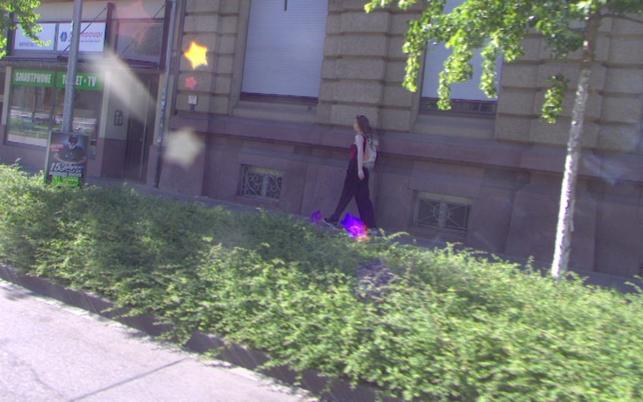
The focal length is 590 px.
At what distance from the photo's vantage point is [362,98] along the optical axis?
10703 millimetres

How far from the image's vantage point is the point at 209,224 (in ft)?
21.5

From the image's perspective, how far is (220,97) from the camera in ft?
40.3

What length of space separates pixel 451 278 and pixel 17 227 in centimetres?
443

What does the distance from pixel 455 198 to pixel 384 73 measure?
2.43 metres

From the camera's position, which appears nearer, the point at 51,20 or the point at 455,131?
the point at 455,131

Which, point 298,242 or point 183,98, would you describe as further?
point 183,98

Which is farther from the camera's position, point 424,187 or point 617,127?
point 424,187

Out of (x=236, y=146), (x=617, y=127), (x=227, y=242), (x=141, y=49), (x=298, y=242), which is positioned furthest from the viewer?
(x=141, y=49)

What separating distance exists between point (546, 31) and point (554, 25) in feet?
2.14

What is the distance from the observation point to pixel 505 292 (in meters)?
5.29

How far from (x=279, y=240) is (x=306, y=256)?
43 cm

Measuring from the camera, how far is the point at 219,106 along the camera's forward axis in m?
12.2

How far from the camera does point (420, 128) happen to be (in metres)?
10.6

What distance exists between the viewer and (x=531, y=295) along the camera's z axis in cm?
515

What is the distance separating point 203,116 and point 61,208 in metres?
5.84

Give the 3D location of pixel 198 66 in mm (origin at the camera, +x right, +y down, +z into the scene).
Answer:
(-2637, -2780, 12242)

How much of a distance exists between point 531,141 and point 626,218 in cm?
166

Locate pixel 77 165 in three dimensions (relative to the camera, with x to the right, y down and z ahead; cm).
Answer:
(-390, -54, 903)

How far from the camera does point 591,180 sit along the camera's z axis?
9390 millimetres

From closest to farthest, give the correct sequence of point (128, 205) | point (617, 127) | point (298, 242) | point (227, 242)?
point (227, 242) < point (298, 242) < point (128, 205) < point (617, 127)

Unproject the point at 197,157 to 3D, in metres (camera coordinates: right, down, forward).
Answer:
(-2.62, -0.89, 12.23)

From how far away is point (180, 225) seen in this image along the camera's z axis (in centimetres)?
624
